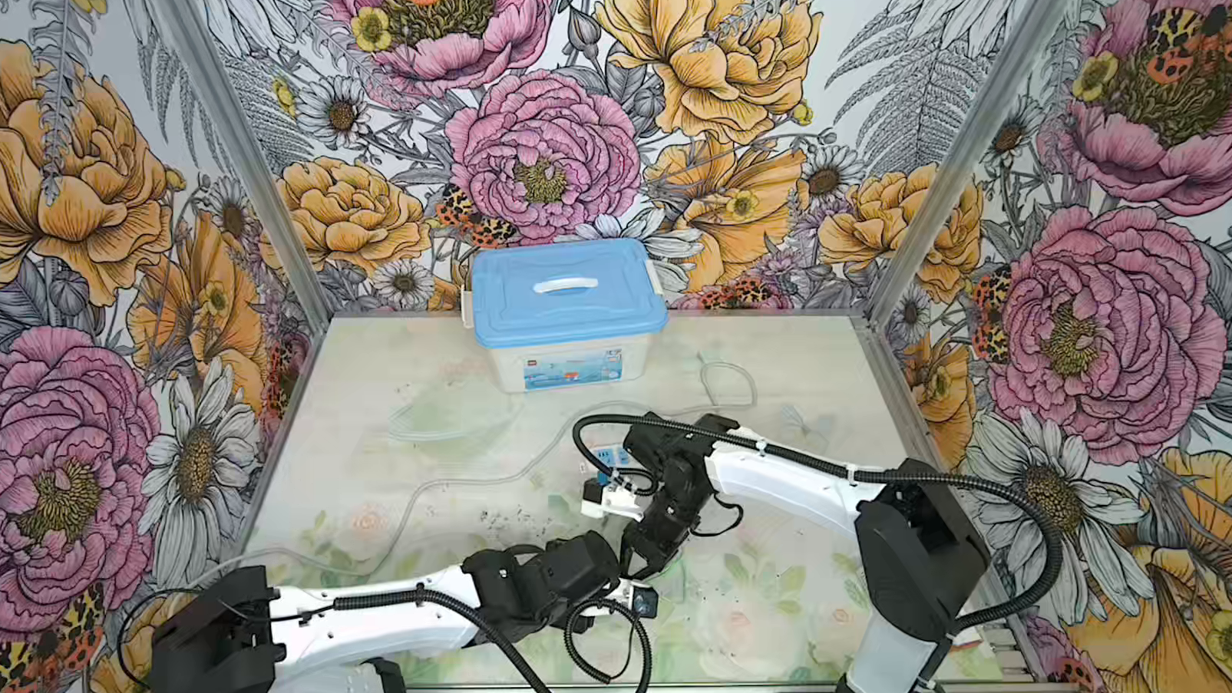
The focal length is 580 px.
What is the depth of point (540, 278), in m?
1.032
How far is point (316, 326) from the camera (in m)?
1.263
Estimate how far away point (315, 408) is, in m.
1.102
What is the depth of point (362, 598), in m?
0.491
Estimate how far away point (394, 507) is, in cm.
95.8
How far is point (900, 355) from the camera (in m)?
1.217
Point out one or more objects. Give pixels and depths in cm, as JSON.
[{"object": "white blue-lid storage box", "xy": [549, 315], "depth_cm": 99.9}]
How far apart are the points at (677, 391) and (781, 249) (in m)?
0.356
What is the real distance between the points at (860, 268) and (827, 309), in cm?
11.9
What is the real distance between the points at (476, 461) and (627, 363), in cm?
32.3
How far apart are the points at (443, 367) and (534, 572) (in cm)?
62.5
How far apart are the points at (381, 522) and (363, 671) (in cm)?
32.7
